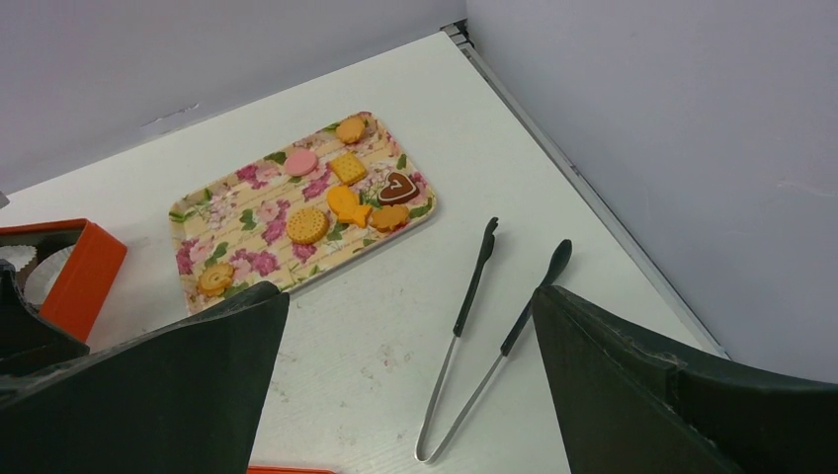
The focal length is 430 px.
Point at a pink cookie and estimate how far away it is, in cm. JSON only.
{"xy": [300, 162], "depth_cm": 56.7}
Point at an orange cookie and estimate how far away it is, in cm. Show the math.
Pixel: (391, 216)
Opposite edges: (373, 226), (406, 208)
Size in pixels = sqrt((406 - 373)^2 + (226 - 208)^2) = 38 px
Actual size: about 4.3 cm
Distance = focal length * actual size / size in pixels = 430 * 4.3 / 38 = 48.7 cm
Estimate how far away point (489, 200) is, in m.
0.488
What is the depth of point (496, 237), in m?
0.460
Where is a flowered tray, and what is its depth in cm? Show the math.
Pixel: (228, 219)
Opposite edges: (179, 273), (408, 159)
Size in pixels = sqrt((408 - 179)^2 + (273 - 159)^2) = 256 px
Actual size: about 30.1 cm
Distance = focal length * actual size / size in pixels = 430 * 30.1 / 256 = 50.6 cm
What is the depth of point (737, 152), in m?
0.308
